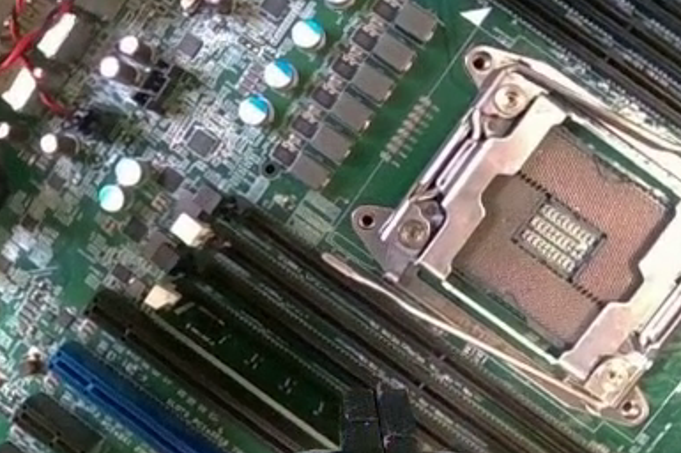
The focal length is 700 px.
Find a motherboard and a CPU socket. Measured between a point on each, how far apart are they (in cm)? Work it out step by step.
Motherboard: at (427, 117), depth ≈ 20.1 cm
CPU socket: at (561, 232), depth ≈ 19.8 cm
Gap in the image plane ≈ 5.0 cm
Depth gap = 20.1 - 19.8 = 0.3 cm
Distance = sqrt(gap in the image plane^2 + depth gap^2) = sqrt(5.0^2 + 0.3^2) = 5.0 cm
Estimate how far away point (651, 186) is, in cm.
19.4
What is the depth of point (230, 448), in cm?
21.3
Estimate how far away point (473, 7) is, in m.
0.198
